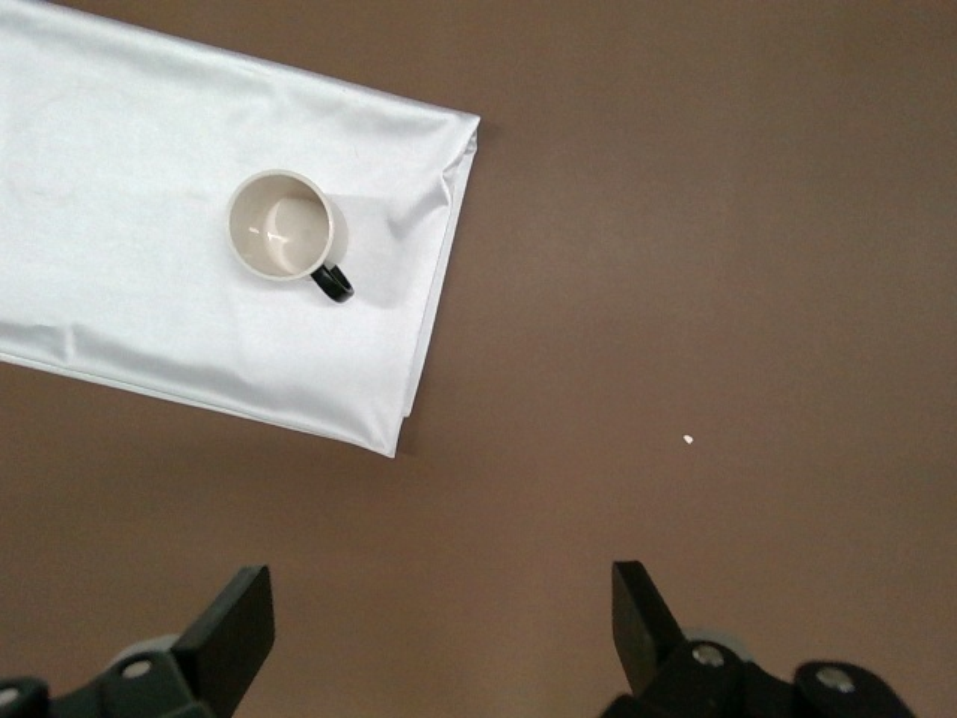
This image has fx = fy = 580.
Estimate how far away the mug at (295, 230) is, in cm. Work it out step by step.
Real span ~ 11.0 cm
Opposite edges: (229, 209), (344, 246)
Span in pixels = sqrt((344 - 229)**2 + (246 - 209)**2) = 121 px
Depth = focal length * real span / span in pixels = 580 * 11.0 / 121 = 52.7 cm
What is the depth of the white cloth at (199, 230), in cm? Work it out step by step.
Real span ~ 34.7 cm
Opposite edges: (159, 397), (243, 56)
Span in pixels = sqrt((243 - 159)**2 + (397 - 56)**2) = 351 px
Depth = focal length * real span / span in pixels = 580 * 34.7 / 351 = 57.3 cm
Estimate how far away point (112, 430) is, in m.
0.59
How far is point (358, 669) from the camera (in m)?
0.63
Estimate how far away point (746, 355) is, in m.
0.60
